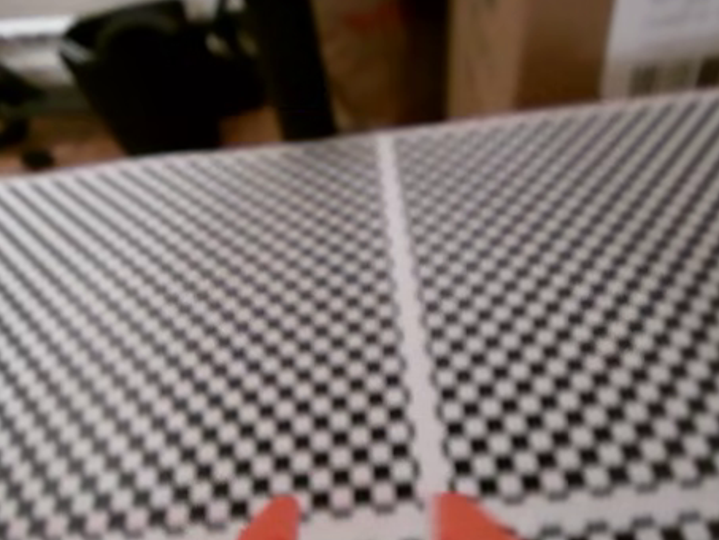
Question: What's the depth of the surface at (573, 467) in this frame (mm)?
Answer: The estimated depth of the surface at (573, 467) from the camera is 163 millimetres.

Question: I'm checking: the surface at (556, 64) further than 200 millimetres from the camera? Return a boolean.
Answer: True

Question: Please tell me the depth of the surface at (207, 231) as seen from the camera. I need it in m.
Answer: In this image, the depth of the surface at (207, 231) is roughly 0.233 metres.

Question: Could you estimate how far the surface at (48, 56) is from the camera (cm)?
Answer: The surface at (48, 56) lies at roughly 173.9 centimetres from the camera.

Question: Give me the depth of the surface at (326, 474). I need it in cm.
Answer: The z-distance from the camera to the surface at (326, 474) is 16.7 centimetres.

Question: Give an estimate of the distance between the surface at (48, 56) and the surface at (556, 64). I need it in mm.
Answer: The distance separating the surface at (48, 56) and the surface at (556, 64) is roughly 1836 millimetres.

